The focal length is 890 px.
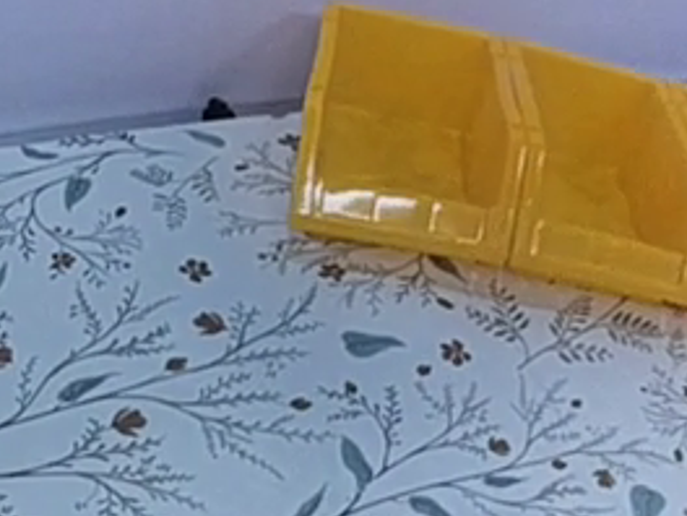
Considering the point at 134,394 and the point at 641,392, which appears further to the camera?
the point at 641,392

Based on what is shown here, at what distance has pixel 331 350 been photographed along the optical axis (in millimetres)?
438

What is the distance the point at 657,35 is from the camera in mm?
785

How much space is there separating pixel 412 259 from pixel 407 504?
168mm

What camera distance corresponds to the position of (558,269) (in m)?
0.48

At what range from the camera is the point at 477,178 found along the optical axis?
1.746 feet

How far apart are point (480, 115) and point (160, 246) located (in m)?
0.22

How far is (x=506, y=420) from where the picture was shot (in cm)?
42.7

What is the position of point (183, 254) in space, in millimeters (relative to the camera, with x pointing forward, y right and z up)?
(472, -86, 2)

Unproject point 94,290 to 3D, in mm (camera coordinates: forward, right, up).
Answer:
(438, -126, -16)

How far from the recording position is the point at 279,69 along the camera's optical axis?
0.62 m

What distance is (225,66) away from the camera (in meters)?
0.60

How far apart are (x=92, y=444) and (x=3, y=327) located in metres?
0.08

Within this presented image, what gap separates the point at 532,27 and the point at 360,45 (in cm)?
20.2

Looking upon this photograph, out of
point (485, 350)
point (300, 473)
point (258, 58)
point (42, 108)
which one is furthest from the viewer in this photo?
point (258, 58)

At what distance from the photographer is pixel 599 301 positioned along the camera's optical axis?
0.51 metres

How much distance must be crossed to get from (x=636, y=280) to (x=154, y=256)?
266 millimetres

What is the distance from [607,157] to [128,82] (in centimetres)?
33.7

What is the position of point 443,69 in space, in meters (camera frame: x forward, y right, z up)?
(0.588, 0.069, 0.126)

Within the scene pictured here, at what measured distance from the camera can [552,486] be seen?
40.2cm

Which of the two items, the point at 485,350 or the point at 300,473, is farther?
the point at 485,350

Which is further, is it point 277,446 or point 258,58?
point 258,58

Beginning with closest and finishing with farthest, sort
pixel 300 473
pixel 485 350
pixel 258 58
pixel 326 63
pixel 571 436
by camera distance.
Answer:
pixel 300 473 → pixel 571 436 → pixel 485 350 → pixel 326 63 → pixel 258 58
